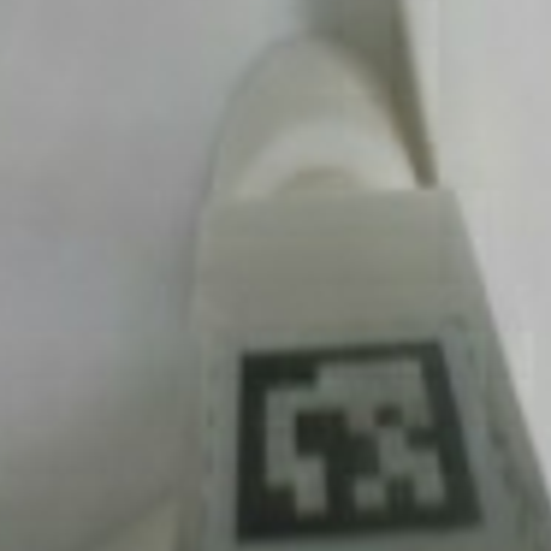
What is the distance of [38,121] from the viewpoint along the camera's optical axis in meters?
0.151

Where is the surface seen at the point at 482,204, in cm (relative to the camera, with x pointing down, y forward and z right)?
(-0.5, 12.8, 2.8)

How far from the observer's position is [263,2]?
0.148m

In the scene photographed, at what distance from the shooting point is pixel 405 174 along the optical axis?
0.129 m

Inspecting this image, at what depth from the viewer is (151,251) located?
0.156 metres

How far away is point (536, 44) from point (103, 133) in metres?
0.069

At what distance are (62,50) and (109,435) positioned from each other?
3.9 cm

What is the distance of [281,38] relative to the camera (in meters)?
0.149

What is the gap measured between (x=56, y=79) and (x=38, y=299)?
0.071 feet

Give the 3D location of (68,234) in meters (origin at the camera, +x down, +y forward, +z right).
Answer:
(-0.004, 0.156, -0.034)

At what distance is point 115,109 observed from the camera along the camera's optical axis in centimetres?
15.1

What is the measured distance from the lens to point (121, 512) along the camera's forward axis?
16.6cm

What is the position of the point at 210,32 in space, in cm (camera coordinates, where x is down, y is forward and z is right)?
(-2.2, 14.9, -1.0)

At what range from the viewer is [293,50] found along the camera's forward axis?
0.478 ft

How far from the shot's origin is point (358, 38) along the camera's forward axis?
149 mm
